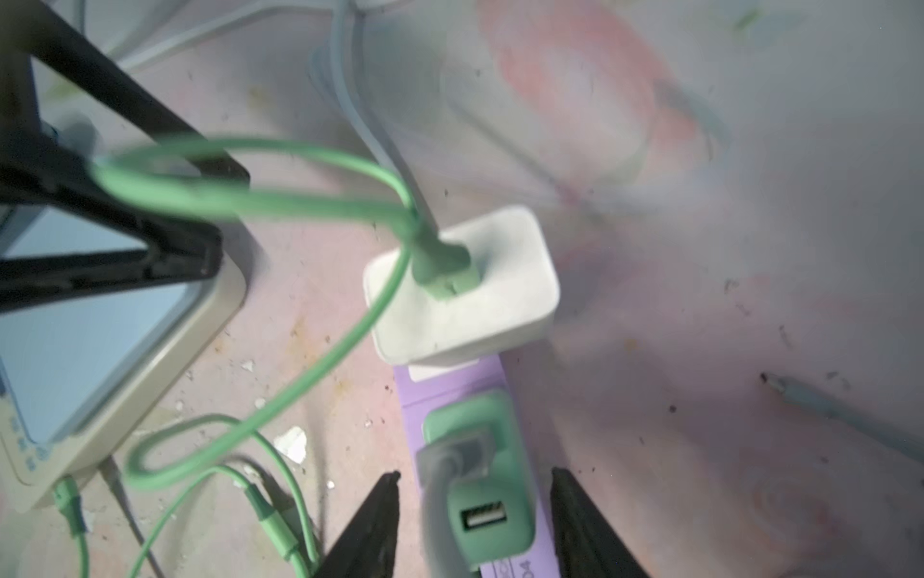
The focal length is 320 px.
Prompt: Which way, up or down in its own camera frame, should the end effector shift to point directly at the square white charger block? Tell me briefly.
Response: Move the hand up.

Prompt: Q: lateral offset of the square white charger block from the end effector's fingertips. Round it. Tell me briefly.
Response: 1 cm to the left or so.

